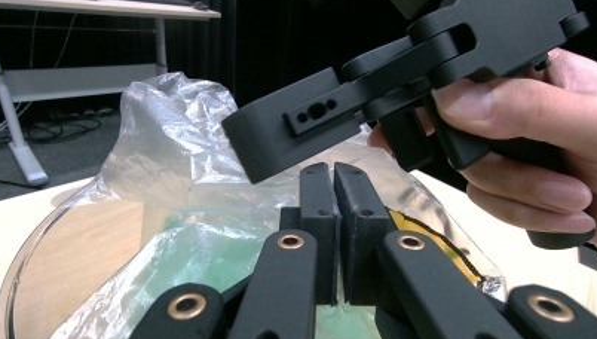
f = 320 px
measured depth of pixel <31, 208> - 36 centimetres
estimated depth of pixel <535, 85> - 11 centimetres
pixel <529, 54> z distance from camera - 11 centimetres
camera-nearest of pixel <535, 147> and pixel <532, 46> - Pixel <532, 46>
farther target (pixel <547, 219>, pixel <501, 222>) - Pixel <501, 222>
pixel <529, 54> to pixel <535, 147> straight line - 5 centimetres
